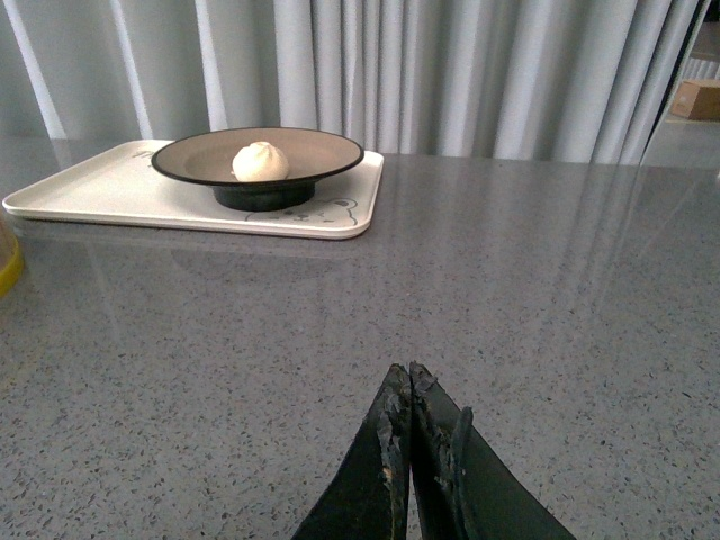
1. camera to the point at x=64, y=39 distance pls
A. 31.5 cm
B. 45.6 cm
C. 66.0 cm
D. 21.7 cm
C.
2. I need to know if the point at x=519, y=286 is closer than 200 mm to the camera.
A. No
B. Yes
A.
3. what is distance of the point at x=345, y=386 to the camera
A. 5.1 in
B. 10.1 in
B.
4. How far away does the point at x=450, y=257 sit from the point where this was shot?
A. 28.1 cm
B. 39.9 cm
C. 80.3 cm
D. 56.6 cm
B.
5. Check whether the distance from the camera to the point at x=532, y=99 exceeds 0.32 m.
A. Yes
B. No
A.
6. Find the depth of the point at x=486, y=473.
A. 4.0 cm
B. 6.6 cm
B.
